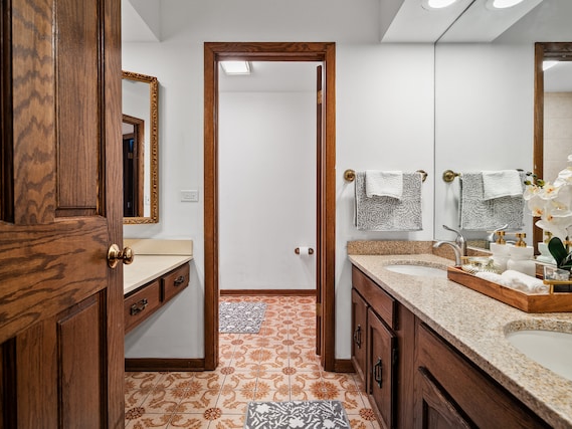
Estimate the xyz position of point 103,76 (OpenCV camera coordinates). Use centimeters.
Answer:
(-47, -36, 77)

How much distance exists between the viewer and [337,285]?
196 cm

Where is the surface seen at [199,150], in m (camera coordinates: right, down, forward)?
(-0.56, -0.42, 1.94)

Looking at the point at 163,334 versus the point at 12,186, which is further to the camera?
the point at 163,334

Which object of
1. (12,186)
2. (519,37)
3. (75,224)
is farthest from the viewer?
(519,37)

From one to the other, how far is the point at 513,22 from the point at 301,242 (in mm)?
2648

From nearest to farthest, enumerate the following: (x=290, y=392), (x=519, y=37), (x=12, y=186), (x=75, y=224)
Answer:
(x=12, y=186), (x=75, y=224), (x=519, y=37), (x=290, y=392)

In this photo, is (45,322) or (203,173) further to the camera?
(203,173)

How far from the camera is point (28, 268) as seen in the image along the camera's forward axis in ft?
1.70

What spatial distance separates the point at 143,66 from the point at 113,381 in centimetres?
185

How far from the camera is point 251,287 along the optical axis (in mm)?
3548

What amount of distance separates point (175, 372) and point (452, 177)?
2147 mm

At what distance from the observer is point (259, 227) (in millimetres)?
3527

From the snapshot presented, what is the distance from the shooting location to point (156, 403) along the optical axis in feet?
5.38

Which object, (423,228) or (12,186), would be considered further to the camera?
(423,228)

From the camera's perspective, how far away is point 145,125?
1920 mm

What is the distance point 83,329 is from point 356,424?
1.37 meters

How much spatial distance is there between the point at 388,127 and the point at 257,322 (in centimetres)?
199

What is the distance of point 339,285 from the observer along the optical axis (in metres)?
1.96

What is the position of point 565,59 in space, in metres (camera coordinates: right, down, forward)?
(0.96, -0.53, 1.03)

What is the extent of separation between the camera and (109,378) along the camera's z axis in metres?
0.79

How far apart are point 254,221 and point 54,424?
2960 mm

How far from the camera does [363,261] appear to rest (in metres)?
1.73
